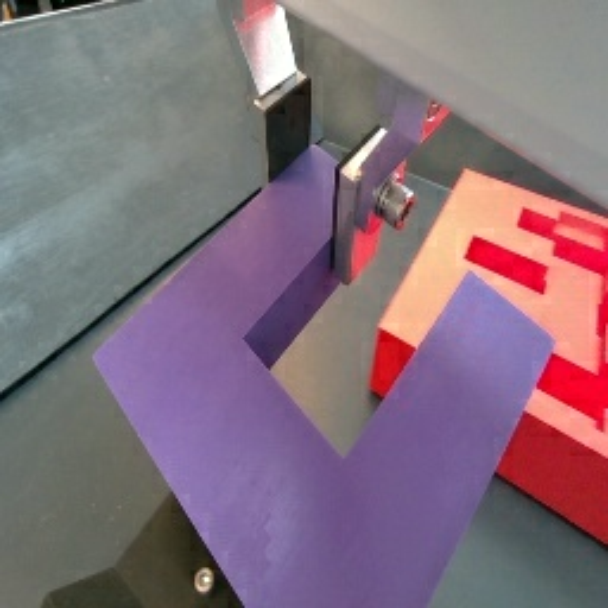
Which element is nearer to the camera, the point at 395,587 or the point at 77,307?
the point at 395,587

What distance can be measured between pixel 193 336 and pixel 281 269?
0.033m

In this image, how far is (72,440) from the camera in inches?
10.22

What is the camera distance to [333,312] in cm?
34.4

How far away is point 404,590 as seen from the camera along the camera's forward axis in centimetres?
8.6

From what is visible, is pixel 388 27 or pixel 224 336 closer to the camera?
pixel 388 27

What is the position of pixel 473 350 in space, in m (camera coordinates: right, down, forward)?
(0.054, 0.011, 0.113)

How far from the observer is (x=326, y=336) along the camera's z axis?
32.6 cm

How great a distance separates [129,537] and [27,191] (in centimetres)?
23.4

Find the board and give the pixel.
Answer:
(535, 309)

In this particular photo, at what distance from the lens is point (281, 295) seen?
122mm

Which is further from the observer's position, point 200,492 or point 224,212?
point 224,212

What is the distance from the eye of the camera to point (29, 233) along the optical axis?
11.95 inches

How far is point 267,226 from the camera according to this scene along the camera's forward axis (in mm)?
134

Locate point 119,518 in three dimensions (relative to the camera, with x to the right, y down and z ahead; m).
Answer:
(-0.110, 0.101, 0.229)

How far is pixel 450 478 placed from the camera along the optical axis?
0.317 feet

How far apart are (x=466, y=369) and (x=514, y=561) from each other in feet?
0.556

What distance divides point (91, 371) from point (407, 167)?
1.402ft
